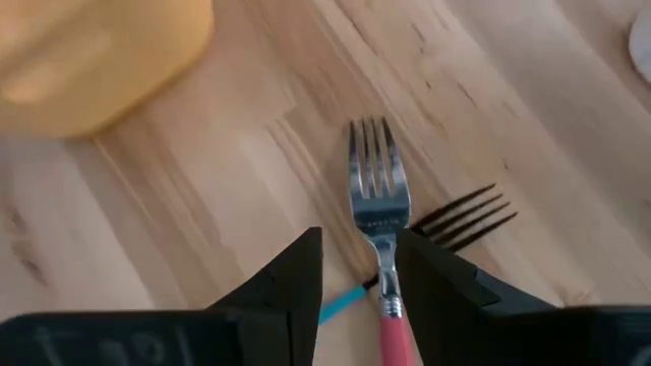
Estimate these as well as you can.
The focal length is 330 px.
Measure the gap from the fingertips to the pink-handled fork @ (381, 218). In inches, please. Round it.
2 inches.

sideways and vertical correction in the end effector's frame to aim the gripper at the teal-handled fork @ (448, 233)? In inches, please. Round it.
Right by 2 inches / down by 1 inch.

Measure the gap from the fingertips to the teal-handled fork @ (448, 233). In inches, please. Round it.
3 inches.

